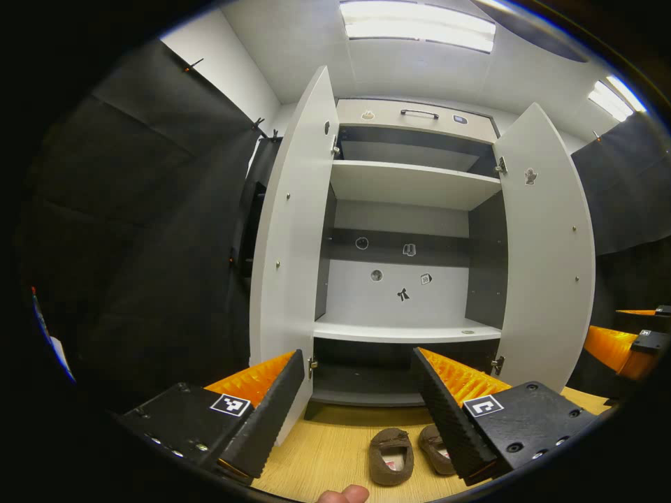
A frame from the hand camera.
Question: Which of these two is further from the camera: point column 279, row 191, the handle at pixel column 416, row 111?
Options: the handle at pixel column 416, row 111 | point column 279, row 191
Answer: the handle at pixel column 416, row 111

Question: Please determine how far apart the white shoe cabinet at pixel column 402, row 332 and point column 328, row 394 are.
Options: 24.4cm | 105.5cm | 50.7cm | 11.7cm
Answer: 24.4cm

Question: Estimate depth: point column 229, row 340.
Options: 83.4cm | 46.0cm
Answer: 83.4cm

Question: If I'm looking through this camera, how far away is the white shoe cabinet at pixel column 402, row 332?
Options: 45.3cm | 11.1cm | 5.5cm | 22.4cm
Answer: 45.3cm

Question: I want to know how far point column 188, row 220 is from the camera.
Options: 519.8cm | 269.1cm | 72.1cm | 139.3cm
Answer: 72.1cm

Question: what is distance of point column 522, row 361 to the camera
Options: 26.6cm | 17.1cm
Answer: 26.6cm

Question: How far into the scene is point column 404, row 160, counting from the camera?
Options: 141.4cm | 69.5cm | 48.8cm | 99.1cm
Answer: 69.5cm

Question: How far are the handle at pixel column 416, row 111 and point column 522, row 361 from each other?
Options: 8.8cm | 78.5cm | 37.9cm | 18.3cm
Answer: 78.5cm

